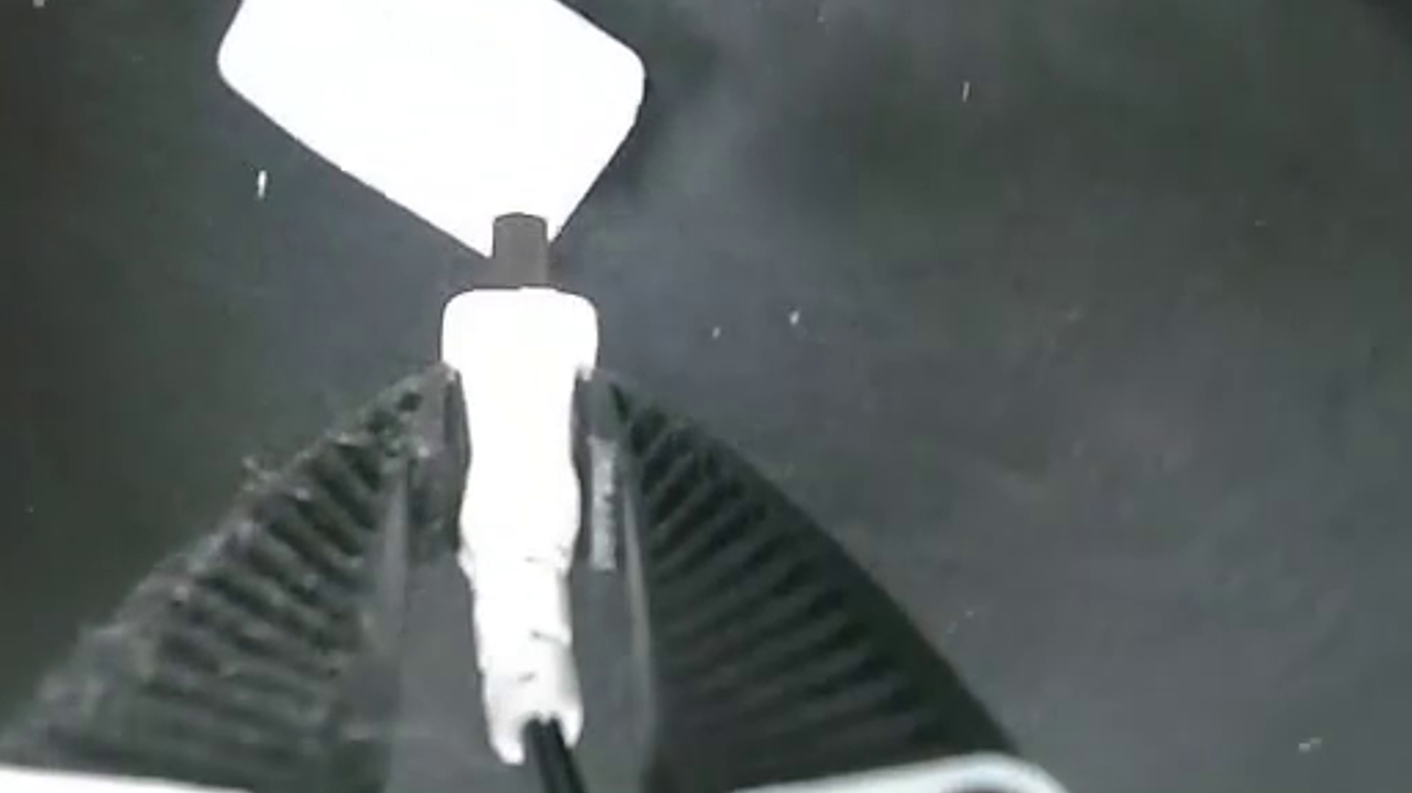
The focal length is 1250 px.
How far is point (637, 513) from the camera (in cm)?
11.0
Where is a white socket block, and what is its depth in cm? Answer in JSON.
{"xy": [425, 64], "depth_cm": 15.7}
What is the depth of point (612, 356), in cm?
19.3
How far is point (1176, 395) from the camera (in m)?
0.191
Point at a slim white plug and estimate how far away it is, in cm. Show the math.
Position in the image: (516, 535)
Edge pixels: (520, 290), (520, 761)
Size in pixels = 761 - 290 = 471 px
Physical size ≈ 4.5 cm
Depth = focal length · physical size / size in pixels = 1250 · 4.5 / 471 = 11.9 cm
